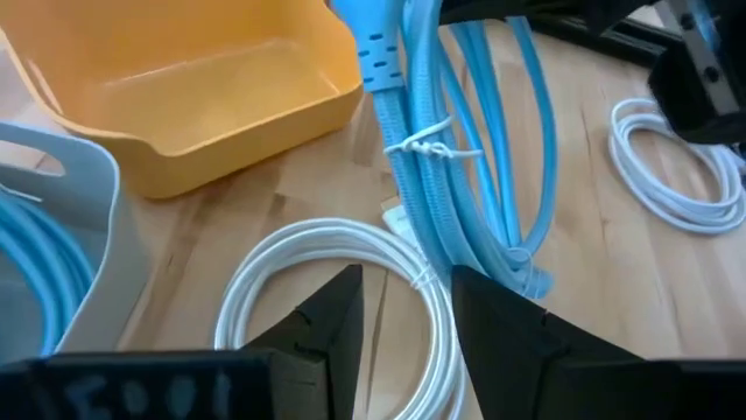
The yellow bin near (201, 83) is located 27.5 centimeters from the end effector's fingertips.
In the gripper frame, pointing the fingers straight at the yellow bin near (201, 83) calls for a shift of 15.2 centimeters left and 5.1 centimeters up.
